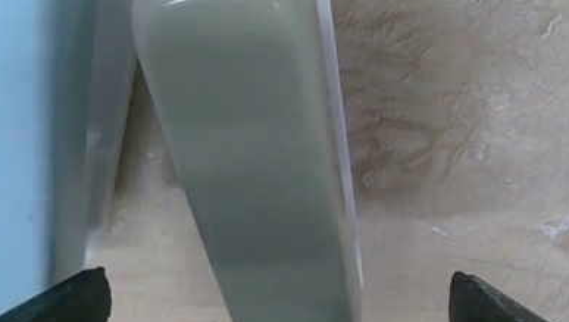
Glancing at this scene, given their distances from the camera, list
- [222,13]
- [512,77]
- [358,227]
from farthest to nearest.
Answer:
[358,227], [512,77], [222,13]

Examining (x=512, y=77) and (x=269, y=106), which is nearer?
(x=269, y=106)

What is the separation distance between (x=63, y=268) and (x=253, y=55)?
7.3cm

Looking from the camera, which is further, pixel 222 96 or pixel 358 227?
pixel 358 227

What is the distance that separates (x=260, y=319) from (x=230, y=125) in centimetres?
5.0

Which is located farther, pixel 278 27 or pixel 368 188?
pixel 368 188

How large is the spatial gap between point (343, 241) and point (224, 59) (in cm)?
4.7

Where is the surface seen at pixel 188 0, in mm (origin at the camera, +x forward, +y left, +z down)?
(93, 14, -23)

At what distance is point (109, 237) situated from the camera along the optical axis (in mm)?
182

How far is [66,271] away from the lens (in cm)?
14.3

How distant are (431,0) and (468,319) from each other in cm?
7.1

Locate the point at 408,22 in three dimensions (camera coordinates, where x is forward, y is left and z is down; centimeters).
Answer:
(14.6, -2.9, -3.2)

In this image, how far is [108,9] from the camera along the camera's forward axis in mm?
145

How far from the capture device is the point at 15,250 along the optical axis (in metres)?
0.13

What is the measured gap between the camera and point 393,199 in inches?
6.54

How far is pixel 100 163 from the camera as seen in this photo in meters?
0.16

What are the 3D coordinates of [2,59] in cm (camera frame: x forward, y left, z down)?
(10.5, 4.6, -1.6)

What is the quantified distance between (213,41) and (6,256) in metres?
0.07

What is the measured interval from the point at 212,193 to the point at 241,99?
0.02 metres

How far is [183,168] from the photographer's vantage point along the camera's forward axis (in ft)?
0.36

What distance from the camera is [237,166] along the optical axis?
0.11 metres

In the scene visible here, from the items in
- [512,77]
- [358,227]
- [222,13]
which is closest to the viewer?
[222,13]

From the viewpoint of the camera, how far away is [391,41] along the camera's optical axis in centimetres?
14.8
